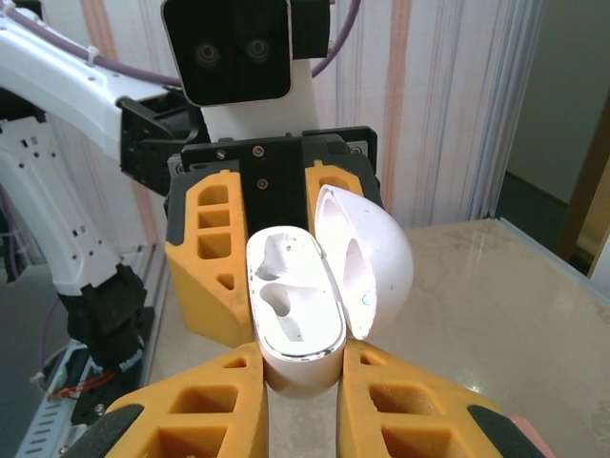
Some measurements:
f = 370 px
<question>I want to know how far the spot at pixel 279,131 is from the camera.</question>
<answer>~0.18 meters</answer>
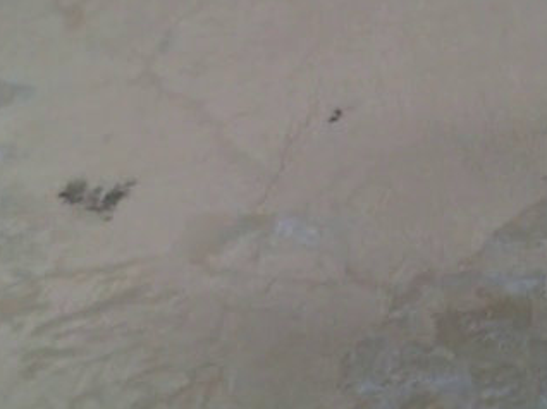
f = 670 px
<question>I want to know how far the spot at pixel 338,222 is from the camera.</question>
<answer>~0.24 meters</answer>
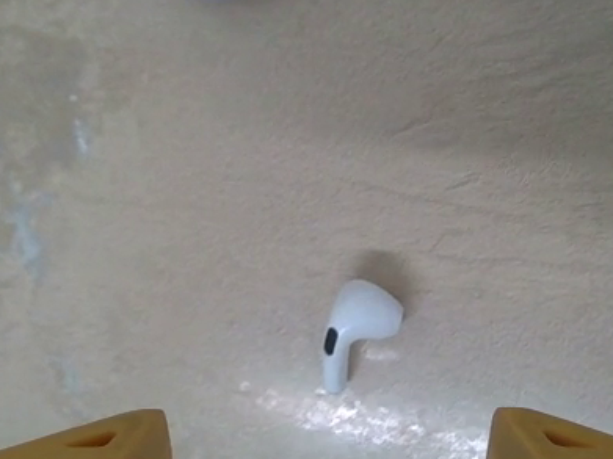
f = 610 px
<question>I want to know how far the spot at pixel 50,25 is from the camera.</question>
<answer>~0.18 meters</answer>
